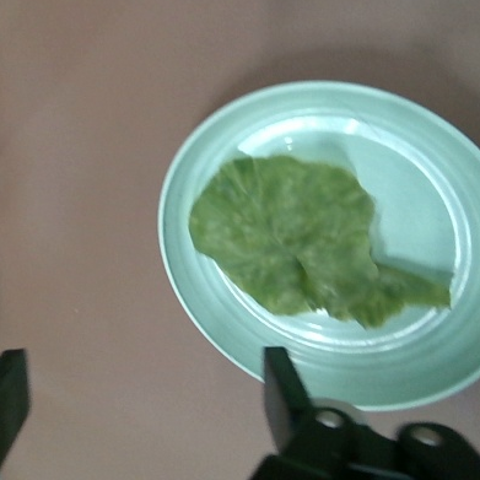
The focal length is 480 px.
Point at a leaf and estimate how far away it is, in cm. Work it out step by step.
Pixel: (281, 222)
Edges: (223, 164), (388, 317)
Size in the image = √((388 − 223)² + (317 − 164)²) = 225 px
Real size ≈ 12.7 cm
Depth = focal length × real size ÷ size in the image = 480 × 12.7 ÷ 225 = 27.1 cm
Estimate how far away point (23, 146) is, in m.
0.367
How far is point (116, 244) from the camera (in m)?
0.360
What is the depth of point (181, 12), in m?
0.273
